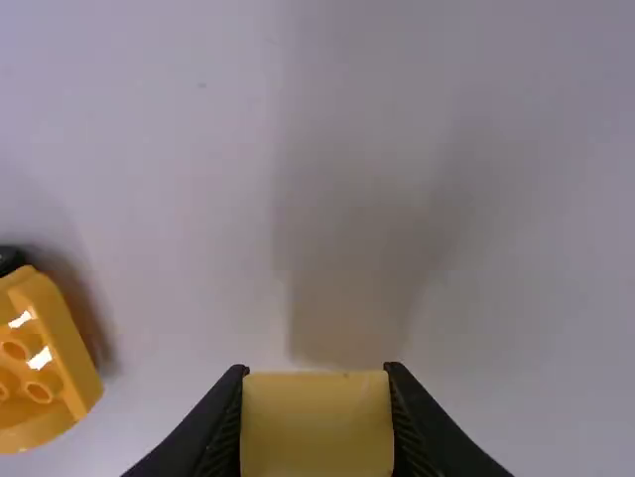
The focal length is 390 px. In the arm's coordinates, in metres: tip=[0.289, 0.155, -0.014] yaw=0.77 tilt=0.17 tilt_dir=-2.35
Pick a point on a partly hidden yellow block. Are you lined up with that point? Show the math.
Partly hidden yellow block: at (316, 427)
Where the gripper would land: (321, 386)
Error right in the image ≈ 0.001 m
Error up in the image ≈ 0.004 m
Image right, in the arm's axes = (cos(yaw), sin(yaw)) = (cos(0.77), sin(0.77)) = (0.718, 0.696)
Image up, in the arm's axes = (-sin(yaw), cos(yaw)) = (-0.696, 0.718)
Move = error right × image right + error up × image up = 0.001 × (0.718, 0.696) + 0.004 × (-0.696, 0.718) = (-0.002, 0.004) m
Target = tip + move = (0.289, 0.155) + (-0.002, 0.004) = (0.287, 0.159) m
Distance to move = √((-0.002)² + 0.004²) = 0.004 m
Lined up (within 0.02 m)? 0.004 < 0.02, so yes
